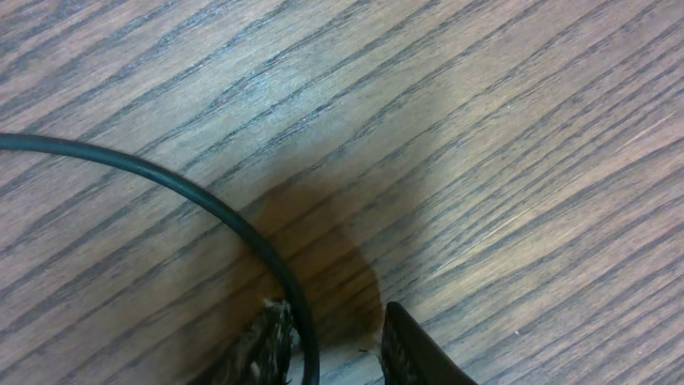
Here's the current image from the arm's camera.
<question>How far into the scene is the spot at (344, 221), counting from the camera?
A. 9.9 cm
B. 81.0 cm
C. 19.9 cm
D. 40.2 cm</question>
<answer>A</answer>
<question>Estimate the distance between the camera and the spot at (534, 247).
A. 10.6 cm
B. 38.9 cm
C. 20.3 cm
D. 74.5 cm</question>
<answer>A</answer>
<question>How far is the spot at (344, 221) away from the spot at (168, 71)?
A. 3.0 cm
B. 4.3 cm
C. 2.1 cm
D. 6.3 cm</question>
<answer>D</answer>
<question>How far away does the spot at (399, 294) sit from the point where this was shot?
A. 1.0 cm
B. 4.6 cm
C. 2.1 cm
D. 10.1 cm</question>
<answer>D</answer>
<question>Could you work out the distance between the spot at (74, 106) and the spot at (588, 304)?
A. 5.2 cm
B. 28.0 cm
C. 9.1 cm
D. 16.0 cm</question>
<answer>D</answer>
